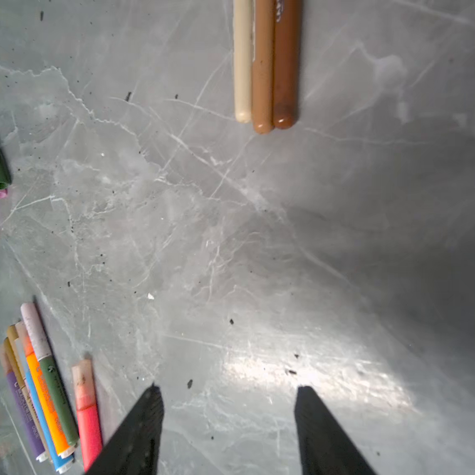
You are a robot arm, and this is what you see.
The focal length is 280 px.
* **gripper approach offset of the brown pen at (284,77):** 8.0 centimetres.
* **forward reach from fingertips to the red pen at (81,371):** 10.7 centimetres.
* **the blue pen at (62,463) in-plane end effector correction:** Left: 15.5 centimetres / down: 21.4 centimetres.
* **jaw alignment to the brown pen at (284,77):** Right: 2.8 centimetres / up: 9.2 centimetres.
* **fingertip plane to the blue pen at (62,463):** 9.0 centimetres.
* **the red pen at (81,371) side relative to gripper (left/right):** Left.
